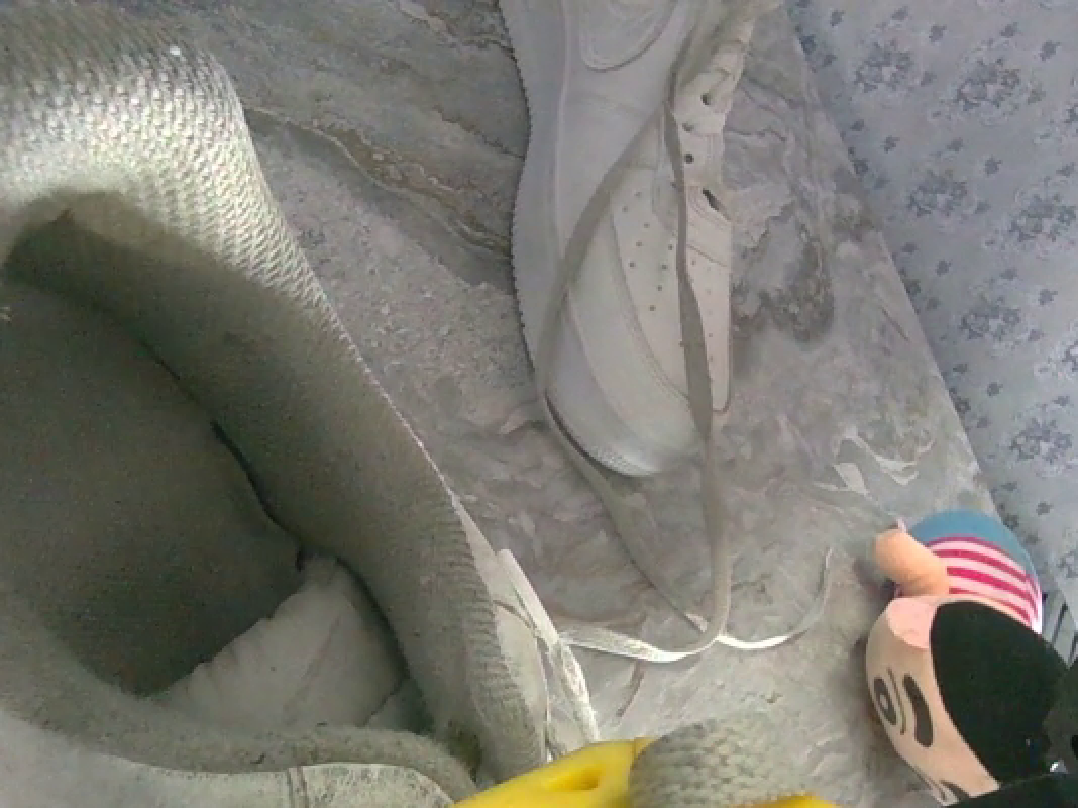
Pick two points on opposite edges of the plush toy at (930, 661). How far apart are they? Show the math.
True size ≈ 8.5 cm
Edges: (868, 681), (1040, 627)
Size in the image = √((1040 − 868)² + (681 − 627)²) = 180 px
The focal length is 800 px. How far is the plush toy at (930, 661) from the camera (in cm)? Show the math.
Distance from the camera = focal length × true size ÷ size in the image = 800 × 8.5 ÷ 180 = 37.8 cm
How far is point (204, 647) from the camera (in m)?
0.153
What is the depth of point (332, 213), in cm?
25.0
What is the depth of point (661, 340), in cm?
27.1
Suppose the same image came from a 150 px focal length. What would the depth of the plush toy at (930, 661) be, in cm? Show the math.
Distance from the camera = focal length × true size ÷ size in the image = 150 × 8.5 ÷ 180 = 7.1 cm
